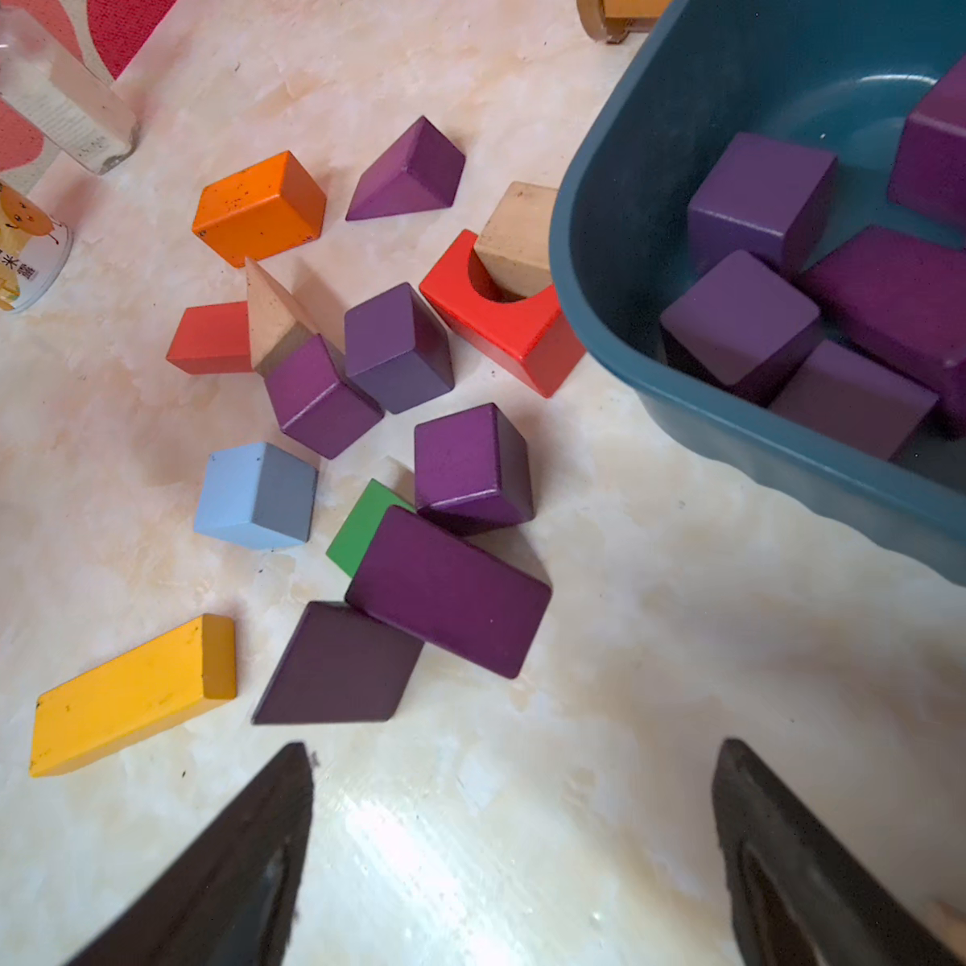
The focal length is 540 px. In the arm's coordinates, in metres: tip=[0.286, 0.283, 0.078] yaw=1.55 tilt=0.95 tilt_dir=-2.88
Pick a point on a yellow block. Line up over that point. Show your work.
Yellow block: at (130, 694)
Spot straight below the gripper: (596, 759)
Gap right in the image ≈ -0.173 m
Gap up in the image ≈ 0.017 m
Image right, in the arm's axes = (cos(yaw), sin(yaw)) = (cos(1.55), sin(1.55)) = (0.021, 1.000)
Image up, in the arm's axes = (-sin(yaw), cos(yaw)) = (-1.000, 0.021)
Move = gap right * image right + gap up * image up = -0.173 * (0.021, 1.000) + 0.017 * (-1.000, 0.021) = (-0.021, -0.173) m
Target = tip + move = (0.286, 0.283) + (-0.021, -0.173) = (0.265, 0.110) m
Length of the move = sqrt((-0.021)^2 + (-0.173)^2) = 0.174 m
Lined up already (within 0.02 m)? 0.174 >= 0.02, so no
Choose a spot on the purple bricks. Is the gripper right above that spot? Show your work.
Purple bricks: at (448, 589)
Spot straight below the gripper: (596, 759)
Gap right in the image ≈ -0.035 m
Gap up in the image ≈ 0.042 m
Image right, in the arm's axes = (cos(yaw), sin(yaw)) = (cos(1.55), sin(1.55)) = (0.021, 1.000)
Image up, in the arm's axes = (-sin(yaw), cos(yaw)) = (-1.000, 0.021)
Move = gap right * image right + gap up * image up = -0.035 * (0.021, 1.000) + 0.042 * (-1.000, 0.021) = (-0.043, -0.034) m
Target = tip + move = (0.286, 0.283) + (-0.043, -0.034) = (0.243, 0.249) m
Length of the move = sqrt((-0.043)^2 + (-0.034)^2) = 0.055 m
Lined up (within 0.02 m)? 0.055 >= 0.02, so no
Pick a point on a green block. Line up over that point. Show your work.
Green block: at (360, 521)
Spot straight below the gripper: (596, 759)
Gap right in the image ≈ -0.076 m
Gap up in the image ≈ 0.069 m
Image right, in the arm's axes = (cos(yaw), sin(yaw)) = (cos(1.55), sin(1.55)) = (0.021, 1.000)
Image up, in the arm's axes = (-sin(yaw), cos(yaw)) = (-1.000, 0.021)
Move = gap right * image right + gap up * image up = -0.076 * (0.021, 1.000) + 0.069 * (-1.000, 0.021) = (-0.071, -0.075) m
Target = tip + move = (0.286, 0.283) + (-0.071, -0.075) = (0.215, 0.208) m
Length of the move = sqrt((-0.071)^2 + (-0.075)^2) = 0.103 m
Lined up already (within 0.02 m)? 0.103 >= 0.02, so no
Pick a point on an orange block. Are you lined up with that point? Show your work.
Orange block: at (263, 207)
Spot straight below the gripper: (596, 759)
Gap right in the image ≈ -0.142 m
Gap up in the image ≈ 0.223 m
Image right, in the arm's axes = (cos(yaw), sin(yaw)) = (cos(1.55), sin(1.55)) = (0.021, 1.000)
Image up, in the arm's axes = (-sin(yaw), cos(yaw)) = (-1.000, 0.021)
Move = gap right * image right + gap up * image up = -0.142 * (0.021, 1.000) + 0.223 * (-1.000, 0.021) = (-0.226, -0.137) m
Target = tip + move = (0.286, 0.283) + (-0.226, -0.137) = (0.060, 0.146) m
Length of the move = sqrt((-0.226)^2 + (-0.137)^2) = 0.264 m
Lined up (within 0.02 m)? 0.264 >= 0.02, so no
